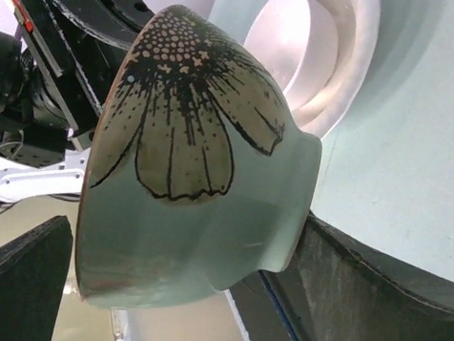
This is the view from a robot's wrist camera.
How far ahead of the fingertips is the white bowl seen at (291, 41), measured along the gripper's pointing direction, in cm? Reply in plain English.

To be level with the white bowl seen at (291, 41), the gripper must still advance 25.6 cm.

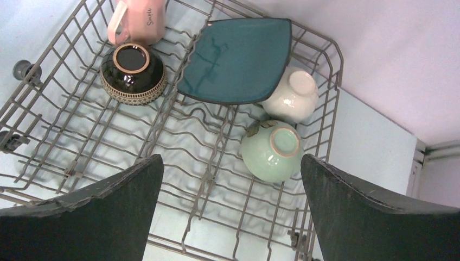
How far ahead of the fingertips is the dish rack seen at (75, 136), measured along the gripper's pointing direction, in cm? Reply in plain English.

To be level with the dish rack seen at (75, 136), the gripper must still advance 15.3 cm.

